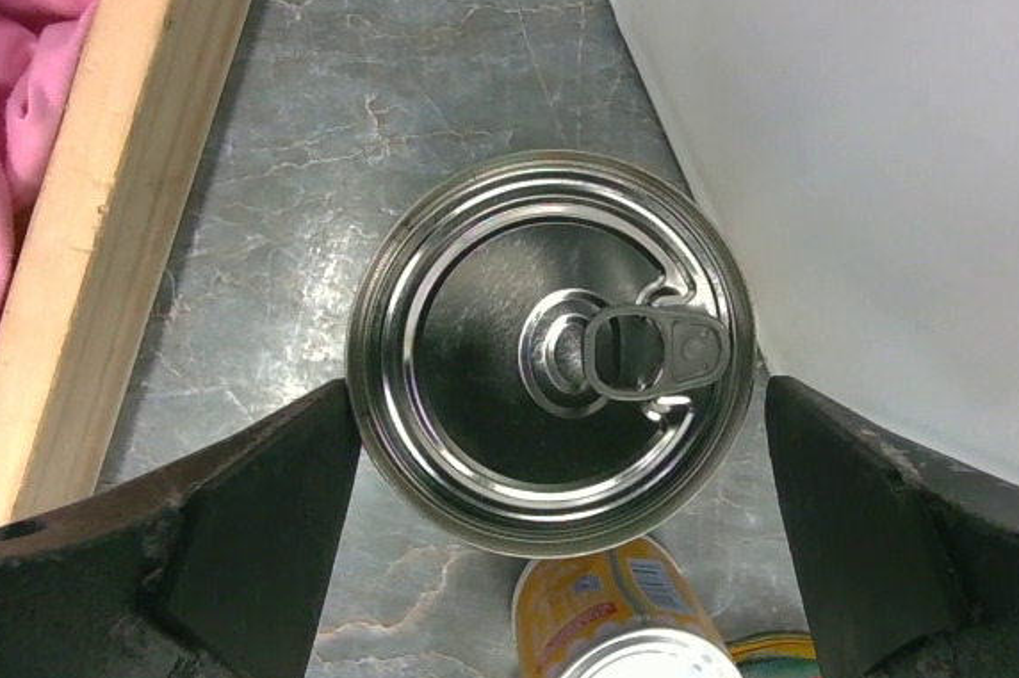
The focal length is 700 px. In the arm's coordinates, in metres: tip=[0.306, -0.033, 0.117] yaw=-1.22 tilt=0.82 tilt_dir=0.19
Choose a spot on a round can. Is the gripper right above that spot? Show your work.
Round can: at (622, 653)
Where the gripper would land: (561, 394)
Gap right in the picture ≈ 0.021 m
Gap up in the picture ≈ -0.081 m
Picture right, in the arm's axes = (cos(yaw), sin(yaw)) = (cos(-1.22), sin(-1.22)) = (0.344, -0.939)
Picture up, in the arm's axes = (-sin(yaw), cos(yaw)) = (0.939, 0.344)
Move = gap right * picture right + gap up * picture up = 0.021 * (0.344, -0.939) + (-0.081) * (0.939, 0.344) = (-0.069, -0.048) m
Goal = tip + move = (0.306, -0.033) + (-0.069, -0.048) = (0.237, -0.081) m
Distance to move = sqrt((-0.069)^2 + (-0.048)^2) = 0.084 m
Lined up (within 0.02 m)? 0.084 >= 0.02, so no
